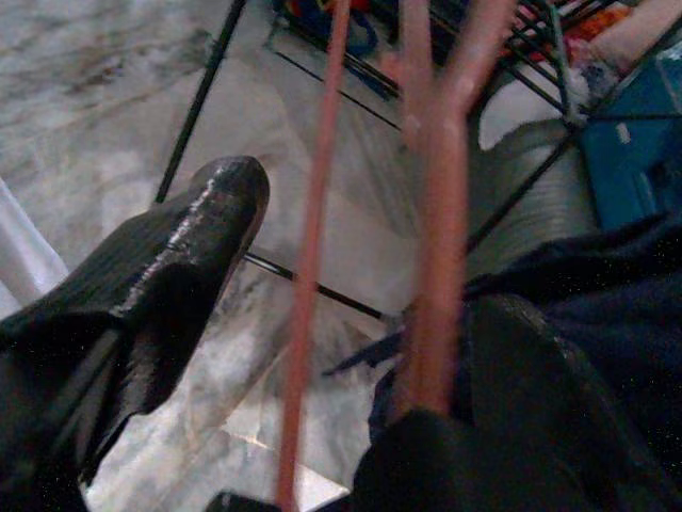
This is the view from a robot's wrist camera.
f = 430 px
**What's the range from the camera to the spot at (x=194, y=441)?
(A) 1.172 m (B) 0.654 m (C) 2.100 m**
B

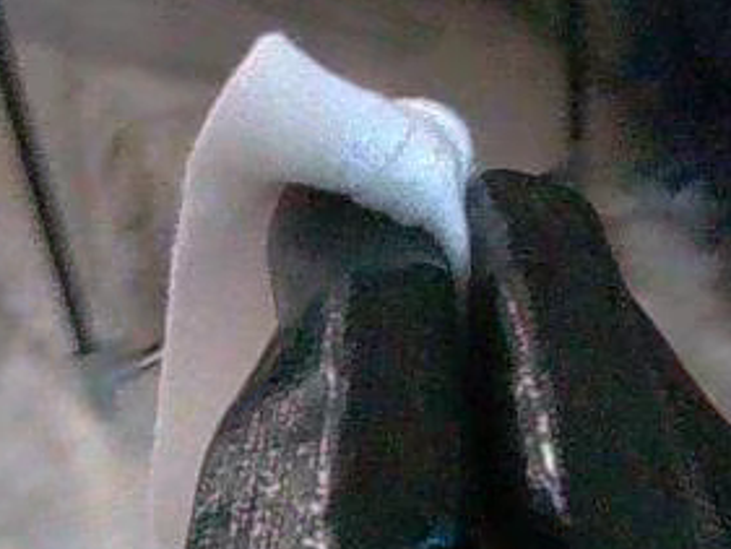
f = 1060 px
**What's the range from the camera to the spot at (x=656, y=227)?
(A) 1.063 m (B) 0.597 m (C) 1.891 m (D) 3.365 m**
A

